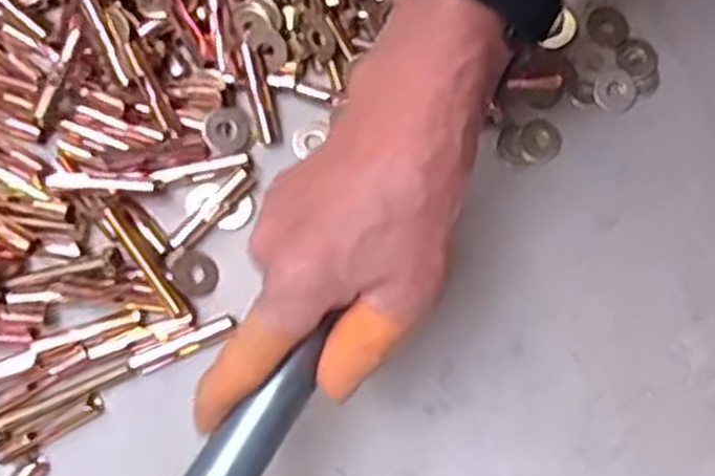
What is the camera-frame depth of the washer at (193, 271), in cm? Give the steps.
Opposite edges: (181, 255), (212, 292)
Physical size parallel to the image plane: about 2.3 cm
Size in the image = sqrt((212 - 181)^2 + (292 - 255)^2) = 48 px
Focal length: about 840 px
Distance from the camera = focal length * physical size / size in the image = 840 * 2.3 / 48 = 40.2 cm
